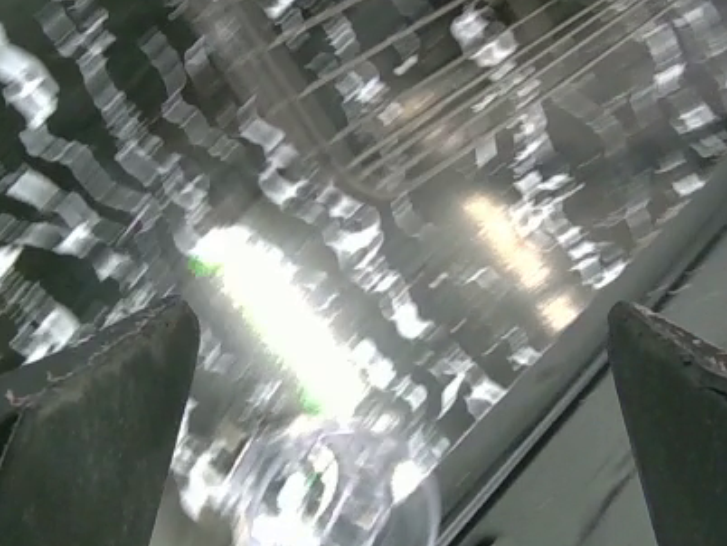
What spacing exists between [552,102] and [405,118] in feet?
0.366

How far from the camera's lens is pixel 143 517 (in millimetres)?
126

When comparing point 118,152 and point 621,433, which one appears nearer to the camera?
point 118,152

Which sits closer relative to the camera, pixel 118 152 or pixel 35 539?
pixel 35 539

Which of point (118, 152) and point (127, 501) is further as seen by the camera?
point (118, 152)

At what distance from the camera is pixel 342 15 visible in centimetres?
41.1

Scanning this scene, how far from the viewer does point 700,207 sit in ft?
1.651

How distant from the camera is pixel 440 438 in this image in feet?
1.360

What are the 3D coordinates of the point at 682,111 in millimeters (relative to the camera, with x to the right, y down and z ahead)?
(239, -121, 505)

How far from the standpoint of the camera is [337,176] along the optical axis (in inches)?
15.87

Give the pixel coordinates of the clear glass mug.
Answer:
(331, 528)

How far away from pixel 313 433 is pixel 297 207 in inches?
4.84

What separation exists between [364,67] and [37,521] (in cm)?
35.9

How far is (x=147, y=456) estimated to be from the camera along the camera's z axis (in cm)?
12.7

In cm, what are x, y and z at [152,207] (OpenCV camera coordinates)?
(-10.7, -3.4, 36.6)

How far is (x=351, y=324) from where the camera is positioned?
0.400 m

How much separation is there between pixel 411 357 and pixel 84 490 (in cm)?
31.6

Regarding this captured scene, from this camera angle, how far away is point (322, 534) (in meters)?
0.385
